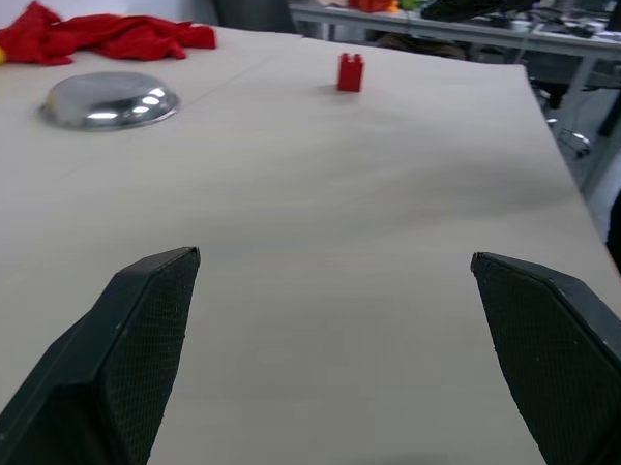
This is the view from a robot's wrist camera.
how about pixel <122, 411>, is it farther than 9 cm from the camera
no
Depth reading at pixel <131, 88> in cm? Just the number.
43.4
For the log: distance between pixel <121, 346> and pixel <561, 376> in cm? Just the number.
7.2
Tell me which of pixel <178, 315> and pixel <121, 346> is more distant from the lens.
pixel <178, 315>
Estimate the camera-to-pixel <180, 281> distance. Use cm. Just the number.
8.9
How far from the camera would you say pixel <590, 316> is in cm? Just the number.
6.6
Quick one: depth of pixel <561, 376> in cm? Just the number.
6.8
